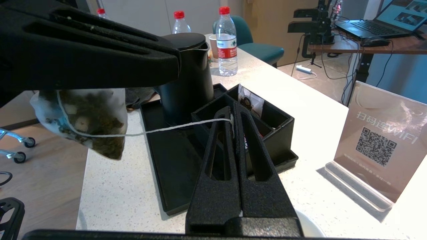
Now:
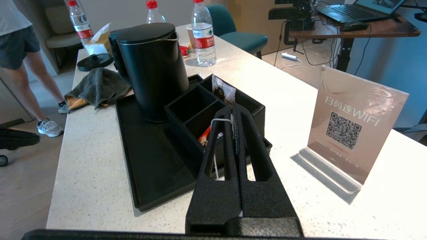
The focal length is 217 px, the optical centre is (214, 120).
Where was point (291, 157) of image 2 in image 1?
[316, 170]
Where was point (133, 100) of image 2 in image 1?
[158, 105]
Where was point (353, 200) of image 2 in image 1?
[384, 218]
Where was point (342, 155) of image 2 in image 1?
[372, 171]
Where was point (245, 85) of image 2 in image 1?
[267, 96]
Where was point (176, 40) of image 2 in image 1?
[206, 50]
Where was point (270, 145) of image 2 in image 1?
[296, 157]
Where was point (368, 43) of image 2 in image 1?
[390, 59]
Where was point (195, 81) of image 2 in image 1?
[217, 90]
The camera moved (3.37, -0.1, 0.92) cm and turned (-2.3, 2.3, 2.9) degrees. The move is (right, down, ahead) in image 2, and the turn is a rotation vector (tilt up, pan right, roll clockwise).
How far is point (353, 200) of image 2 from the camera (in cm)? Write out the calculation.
Same point in image 1: (384, 218)
Lens distortion: small
With the camera's turn undone = (384, 218) rotated by (2.3, -2.3, -2.9) degrees = (372, 197)
Parallax in x = 372 - 353 = 19 px
Pixels from centre = 372 - 214 = 158 px
Depth = (focal length * move right - pixels from centre * move ahead) / parallax = (217 * 3.37 - 158 * 0.92) / 19 = (731.29 - 145.36) / 19 = 585.93 / 19 = 30.8 cm
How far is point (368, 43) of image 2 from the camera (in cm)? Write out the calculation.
Same point in image 1: (390, 59)
Lens distortion: small
With the camera's turn undone = (390, 59) rotated by (2.3, -2.3, -2.9) degrees = (375, 43)
Parallax in x = 375 - 368 = 7 px, too small to triangulate
Depth: about 138.4 cm
